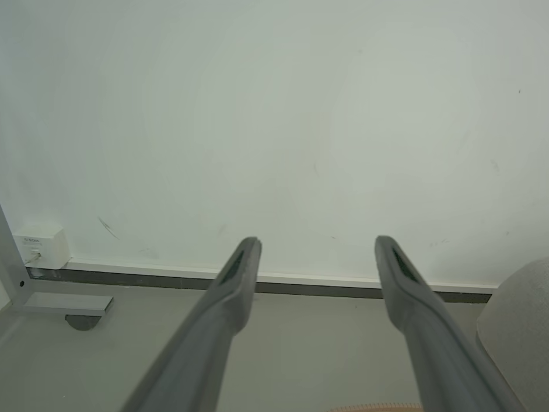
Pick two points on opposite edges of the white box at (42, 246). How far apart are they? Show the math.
Real span: about 10.2 cm
Edges: (42, 224), (42, 268)
Apparent span = 268 - 224 = 44 px
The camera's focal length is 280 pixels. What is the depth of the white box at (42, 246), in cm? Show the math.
Distance from the camera = focal length * real span / apparent span = 280 * 10.2 / 44 = 64.9 cm
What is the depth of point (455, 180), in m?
0.678
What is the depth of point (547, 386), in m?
0.451
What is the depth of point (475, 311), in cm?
84.3
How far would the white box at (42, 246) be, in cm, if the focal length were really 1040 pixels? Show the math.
Distance from the camera = focal length * real span / apparent span = 1040 * 10.2 / 44 = 241.1 cm
